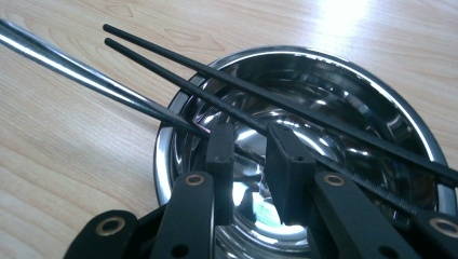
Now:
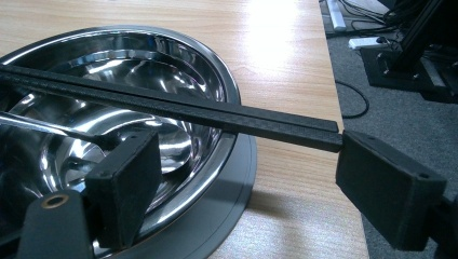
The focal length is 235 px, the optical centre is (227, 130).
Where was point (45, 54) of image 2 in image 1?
[235, 68]
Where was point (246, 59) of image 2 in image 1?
hidden
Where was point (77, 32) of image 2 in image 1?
[264, 49]
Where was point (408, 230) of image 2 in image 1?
on the gripper
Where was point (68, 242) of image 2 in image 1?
on the gripper
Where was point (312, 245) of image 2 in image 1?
out of view
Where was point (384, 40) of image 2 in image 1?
out of view
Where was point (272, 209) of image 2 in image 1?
out of view
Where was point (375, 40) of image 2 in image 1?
out of view
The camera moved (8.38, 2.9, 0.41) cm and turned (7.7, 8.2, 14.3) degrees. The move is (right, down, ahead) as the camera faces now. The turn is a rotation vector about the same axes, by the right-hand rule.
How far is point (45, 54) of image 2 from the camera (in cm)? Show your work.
Match in image 1: (235, 68)
Lens distortion: small
Corrected for the turn = (235, 68) rotated by (-7.7, -8.2, -14.3) degrees = (190, 104)
Disparity in x = 190 - 45 = 145 px
Pixels from centre = 190 - 227 = -37 px
Depth = (focal length * move right - pixels from centre * move ahead) / disparity = (235 * 8.38 - (-37) * 0.41) / 145 = (1969.3 - (-15.17)) / 145 = 1984.47 / 145 = 13.7 cm
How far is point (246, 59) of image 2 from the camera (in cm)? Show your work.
Match in image 1: hidden, so can't triangulate
Depth by eye ≈ 21.3 cm
